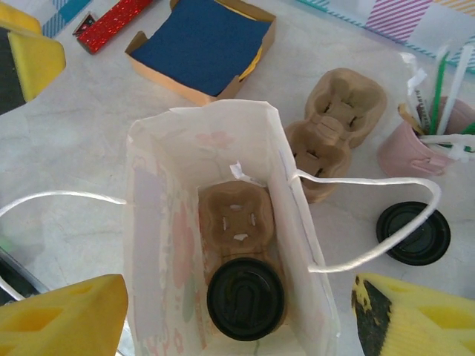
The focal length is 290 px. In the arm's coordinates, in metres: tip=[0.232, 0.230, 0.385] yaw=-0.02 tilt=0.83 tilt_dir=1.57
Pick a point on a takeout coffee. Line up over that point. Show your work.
Takeout coffee: pixel (246, 298)
Where the gripper would land: (244, 291)
Offset right in the image ≈ 0.001 m
Offset up in the image ≈ -0.008 m
Image right, in the arm's axes = (cos(yaw), sin(yaw)) = (cos(-0.02), sin(-0.02)) = (1.000, -0.020)
Image up, in the arm's axes = (-sin(yaw), cos(yaw)) = (0.020, 1.000)
Move = offset right * image right + offset up * image up = 0.001 * (1.000, -0.020) + (-0.008) * (0.020, 1.000) = (0.001, -0.008) m
Target = tip + move = (0.232, 0.230) + (0.001, -0.008) = (0.233, 0.222) m
Distance to move = sqrt(0.001^2 + (-0.008)^2) = 0.008 m
Lined up to begin with (within 0.02 m)? 0.008 < 0.02, so yes
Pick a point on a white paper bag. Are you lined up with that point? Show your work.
White paper bag: pixel (223, 148)
Where the gripper would land: (244, 291)
Offset right in the image ≈ -0.020 m
Offset up in the image ≈ 0.147 m
Image right, in the arm's axes = (cos(yaw), sin(yaw)) = (cos(-0.02), sin(-0.02)) = (1.000, -0.020)
Image up, in the arm's axes = (-sin(yaw), cos(yaw)) = (0.020, 1.000)
Move = offset right * image right + offset up * image up = -0.020 * (1.000, -0.020) + 0.147 * (0.020, 1.000) = (-0.017, 0.147) m
Target = tip + move = (0.232, 0.230) + (-0.017, 0.147) = (0.215, 0.377) m
Distance to move = sqrt((-0.017)^2 + 0.147^2) = 0.148 m
Lined up (within 0.02 m)? 0.148 >= 0.02, so no
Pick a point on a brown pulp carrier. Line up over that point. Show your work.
Brown pulp carrier: pixel (236, 211)
Where the gripper would land: (244, 291)
Offset right in the image ≈ -0.011 m
Offset up in the image ≈ 0.123 m
Image right, in the arm's axes = (cos(yaw), sin(yaw)) = (cos(-0.02), sin(-0.02)) = (1.000, -0.020)
Image up, in the arm's axes = (-sin(yaw), cos(yaw)) = (0.020, 1.000)
Move = offset right * image right + offset up * image up = -0.011 * (1.000, -0.020) + 0.123 * (0.020, 1.000) = (-0.009, 0.123) m
Target = tip + move = (0.232, 0.230) + (-0.009, 0.123) = (0.223, 0.353) m
Distance to move = sqrt((-0.009)^2 + 0.123^2) = 0.123 m
Lined up to begin with (within 0.02 m)? 0.123 >= 0.02, so no
